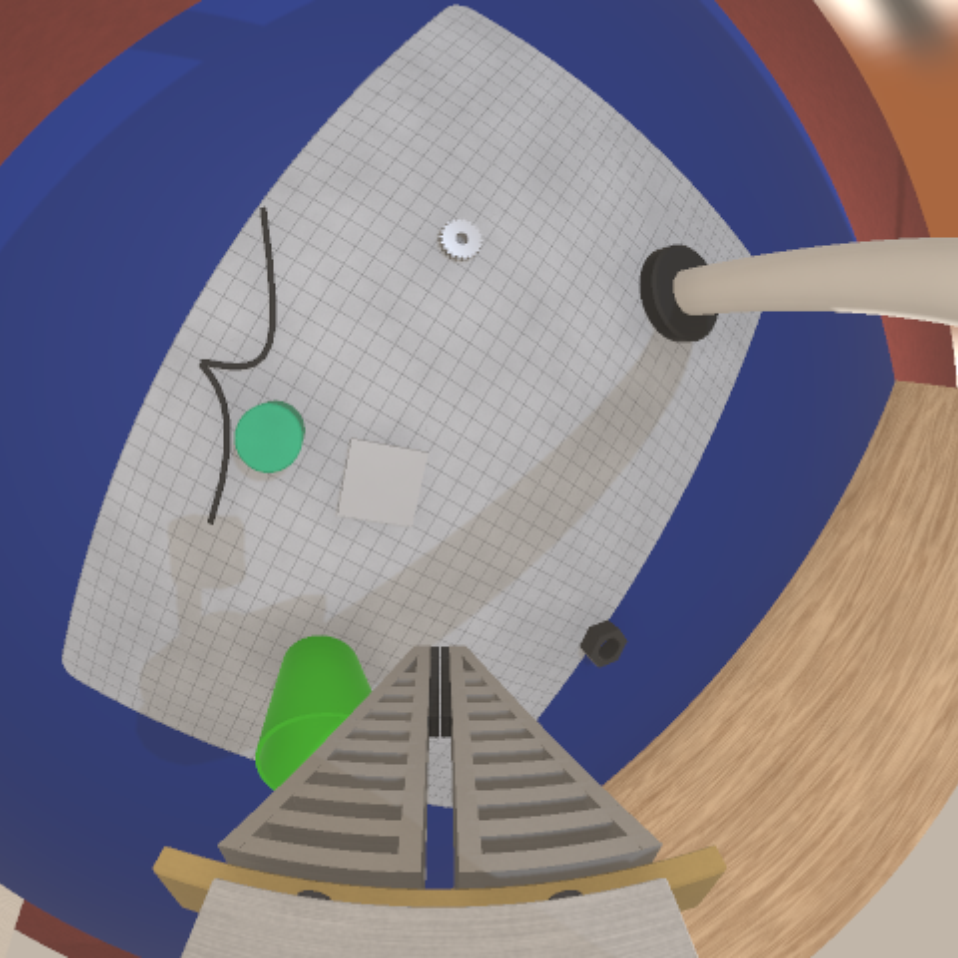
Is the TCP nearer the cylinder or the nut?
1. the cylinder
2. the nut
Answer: 1.
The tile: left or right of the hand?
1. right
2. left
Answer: 2.
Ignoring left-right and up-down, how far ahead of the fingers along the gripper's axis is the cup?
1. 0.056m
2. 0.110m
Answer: 2.
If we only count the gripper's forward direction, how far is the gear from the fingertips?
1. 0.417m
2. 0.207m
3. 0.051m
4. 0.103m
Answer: 2.
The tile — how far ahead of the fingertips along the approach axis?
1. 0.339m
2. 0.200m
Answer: 2.
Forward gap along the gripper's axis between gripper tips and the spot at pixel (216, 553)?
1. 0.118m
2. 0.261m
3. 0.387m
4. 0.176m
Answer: 4.
